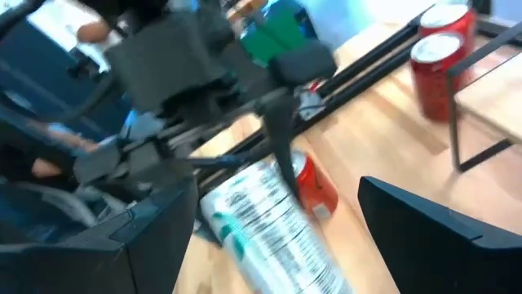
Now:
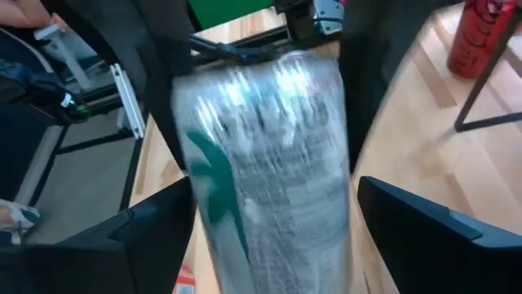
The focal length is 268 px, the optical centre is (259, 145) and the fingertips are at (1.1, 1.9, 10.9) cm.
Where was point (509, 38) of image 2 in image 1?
[454, 94]
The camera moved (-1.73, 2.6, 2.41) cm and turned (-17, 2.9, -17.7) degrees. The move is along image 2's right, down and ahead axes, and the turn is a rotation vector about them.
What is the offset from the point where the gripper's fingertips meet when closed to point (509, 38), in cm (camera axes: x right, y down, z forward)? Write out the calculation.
Match in image 1: (454, 94)
Lens distortion: small
Without the rotation = (454, 94) rotated by (17, -2.9, 17.7) degrees = (465, 74)
Disparity in x = 465 - 509 = -44 px
Pixels from centre = 465 - 259 = 206 px
Depth = (focal length · move right - pixels from centre · move ahead) / disparity = (268 · (-1.73) - 206 · 2.41) / (-44) = (-463.64 - 496.46) / (-44) = -960.1 / (-44) = 21.8 cm
Right of the camera ≈ 20.6 cm
Down from the camera ≈ -8.8 cm
From the fingertips = (right, down, depth) - fingertips = (20.6, -8.8, 21.8) - (1.1, 1.9, 10.9) = (19.5, -10.7, 10.9) cm
If I closed now, would that point be between the fingertips? no
